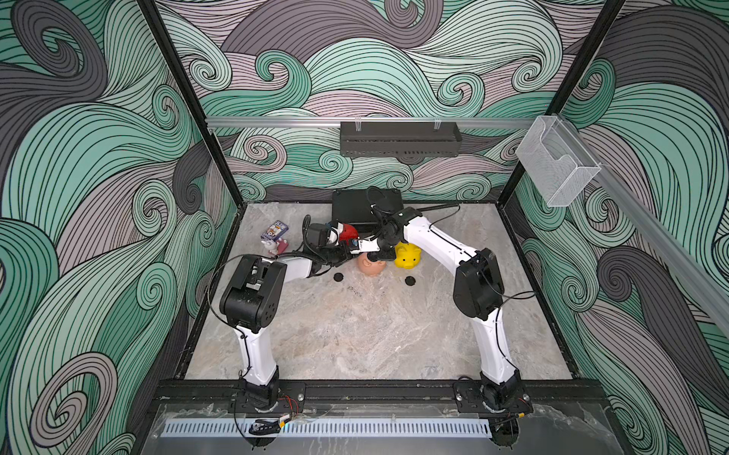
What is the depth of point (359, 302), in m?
0.935
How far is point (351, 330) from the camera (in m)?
0.872
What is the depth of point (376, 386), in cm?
78.0
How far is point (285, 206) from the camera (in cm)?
123.7
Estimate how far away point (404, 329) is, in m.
0.874
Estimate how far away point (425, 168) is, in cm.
115.9
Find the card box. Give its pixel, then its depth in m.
(274, 232), 1.105 m
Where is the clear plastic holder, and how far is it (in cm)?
(548, 154), 84.1 cm
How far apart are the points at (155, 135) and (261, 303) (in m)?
0.605
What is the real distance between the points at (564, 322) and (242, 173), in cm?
130.9
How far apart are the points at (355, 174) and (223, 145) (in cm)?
52.7
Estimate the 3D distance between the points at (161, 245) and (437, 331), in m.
0.868
